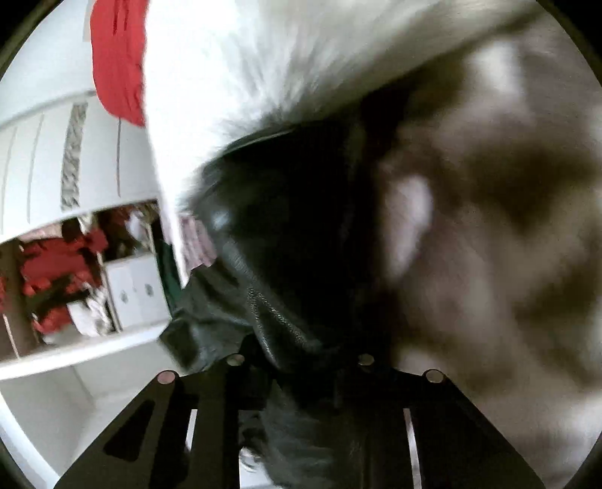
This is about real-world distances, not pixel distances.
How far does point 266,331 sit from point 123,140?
4.631ft

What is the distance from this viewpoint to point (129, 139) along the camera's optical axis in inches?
36.32

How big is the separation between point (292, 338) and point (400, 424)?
51mm

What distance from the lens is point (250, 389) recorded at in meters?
0.07

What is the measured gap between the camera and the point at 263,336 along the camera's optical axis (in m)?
0.09

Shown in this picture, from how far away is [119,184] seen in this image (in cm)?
91.5

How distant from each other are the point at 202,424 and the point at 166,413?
13 mm

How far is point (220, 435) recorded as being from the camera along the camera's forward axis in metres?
0.04

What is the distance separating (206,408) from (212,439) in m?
0.01

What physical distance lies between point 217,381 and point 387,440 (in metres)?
0.06

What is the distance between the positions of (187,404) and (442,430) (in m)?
0.08

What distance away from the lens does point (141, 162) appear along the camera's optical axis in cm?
98.7

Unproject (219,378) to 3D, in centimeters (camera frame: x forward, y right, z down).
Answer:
(6.7, -2.7, 4.2)

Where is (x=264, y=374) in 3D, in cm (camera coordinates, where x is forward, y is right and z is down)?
(8.1, -1.4, 4.7)

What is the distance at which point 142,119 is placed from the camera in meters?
0.56

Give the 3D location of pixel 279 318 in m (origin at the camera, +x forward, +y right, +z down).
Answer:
(0.085, -0.008, 0.025)

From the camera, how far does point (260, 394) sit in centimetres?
7.1

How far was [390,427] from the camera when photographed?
1.86 inches
